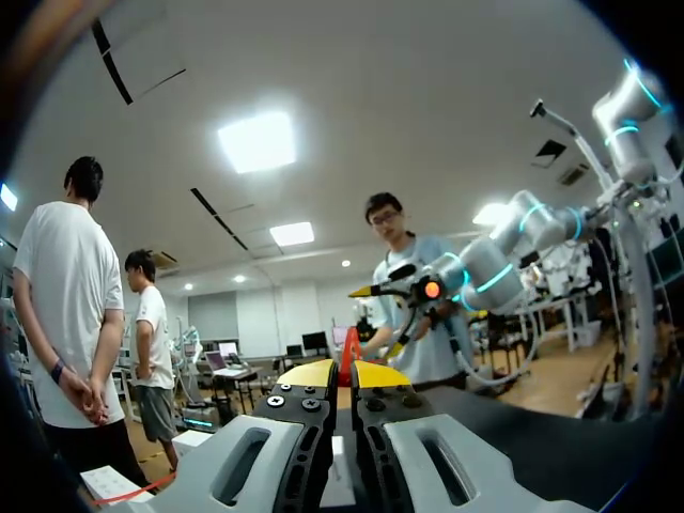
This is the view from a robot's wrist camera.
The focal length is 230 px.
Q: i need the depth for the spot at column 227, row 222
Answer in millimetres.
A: 2666mm
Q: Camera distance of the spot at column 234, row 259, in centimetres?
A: 371.1cm
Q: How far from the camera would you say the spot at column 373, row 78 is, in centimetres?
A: 124.3cm
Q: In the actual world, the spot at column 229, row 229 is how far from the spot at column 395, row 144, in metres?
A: 2.382m
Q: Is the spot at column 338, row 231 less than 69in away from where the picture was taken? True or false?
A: false
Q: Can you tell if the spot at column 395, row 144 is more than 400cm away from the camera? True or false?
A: false
